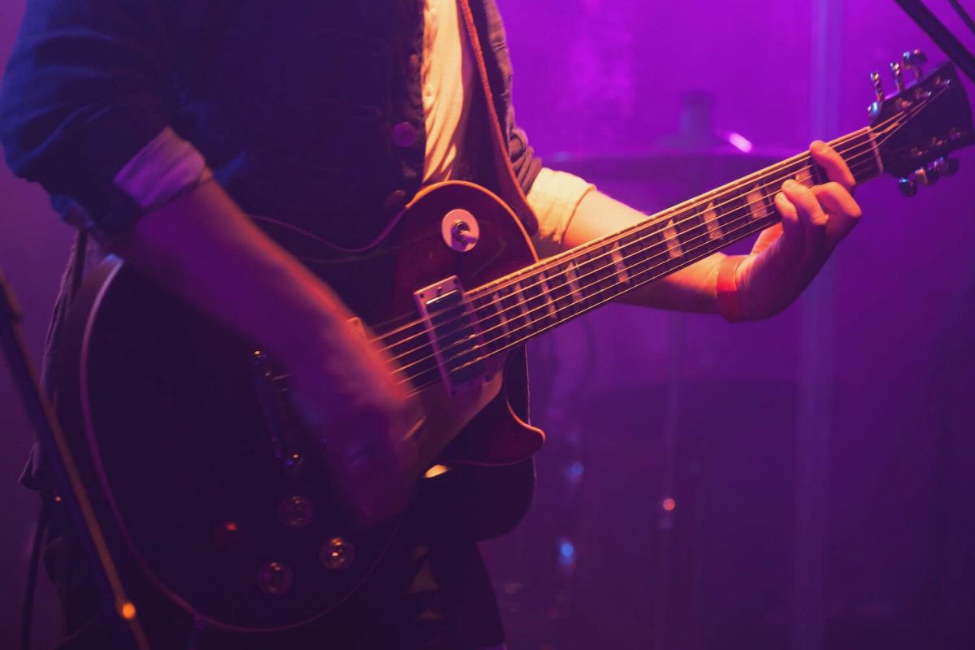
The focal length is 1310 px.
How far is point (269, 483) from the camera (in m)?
1.027
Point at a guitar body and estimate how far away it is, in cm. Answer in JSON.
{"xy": [244, 444], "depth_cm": 102.1}
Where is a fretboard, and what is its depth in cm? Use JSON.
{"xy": [647, 249], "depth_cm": 123.2}
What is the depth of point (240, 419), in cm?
102.2
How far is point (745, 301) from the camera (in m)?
1.247
